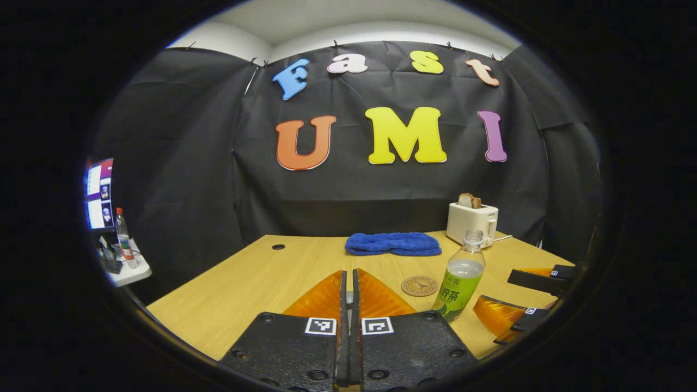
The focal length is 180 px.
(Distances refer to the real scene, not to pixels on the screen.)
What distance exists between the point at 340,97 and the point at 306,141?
30.6 cm

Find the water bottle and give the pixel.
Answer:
(459,283)

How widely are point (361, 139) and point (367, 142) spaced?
3.3cm

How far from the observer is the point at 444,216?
652 mm

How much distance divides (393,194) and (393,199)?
25 millimetres

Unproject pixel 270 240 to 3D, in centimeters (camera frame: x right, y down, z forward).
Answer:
(-33.1, 20.1, 67.3)

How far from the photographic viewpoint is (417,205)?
661 millimetres

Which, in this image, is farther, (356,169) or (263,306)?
(356,169)

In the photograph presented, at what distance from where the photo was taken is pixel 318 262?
49.9 cm

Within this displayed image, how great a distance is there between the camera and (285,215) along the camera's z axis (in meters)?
0.762

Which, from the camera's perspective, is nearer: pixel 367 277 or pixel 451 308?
pixel 367 277

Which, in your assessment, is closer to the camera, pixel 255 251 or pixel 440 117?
pixel 255 251

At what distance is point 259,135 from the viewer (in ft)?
2.487

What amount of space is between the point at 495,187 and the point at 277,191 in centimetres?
101.3

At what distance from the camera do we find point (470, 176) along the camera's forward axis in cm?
60.7

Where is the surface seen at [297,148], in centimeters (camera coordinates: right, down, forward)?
(-23.3, -26.9, 75.0)

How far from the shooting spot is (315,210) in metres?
0.732

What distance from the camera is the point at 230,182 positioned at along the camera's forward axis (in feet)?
2.464
